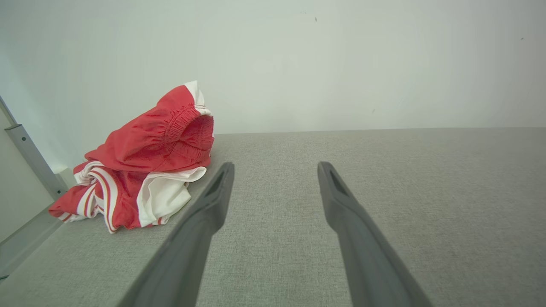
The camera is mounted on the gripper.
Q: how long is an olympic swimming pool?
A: 50 metres
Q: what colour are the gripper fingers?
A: The gripper fingers are dark grey.
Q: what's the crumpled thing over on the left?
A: It's a bunched-up piece of fabric, probably a garment.
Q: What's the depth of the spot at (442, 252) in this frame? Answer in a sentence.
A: Looking through the camera, the spot at (442, 252) is about 7.9 inches away.
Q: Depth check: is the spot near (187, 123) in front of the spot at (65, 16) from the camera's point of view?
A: Yes.
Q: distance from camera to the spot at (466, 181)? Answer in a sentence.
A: The spot at (466, 181) is at a depth of 11.0 inches.
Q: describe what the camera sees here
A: Two gripper fingers point out over a flat grey surface, with a crumpled red and white cloth on the left and a pale wall behind.
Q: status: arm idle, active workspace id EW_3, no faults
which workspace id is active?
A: EW_3
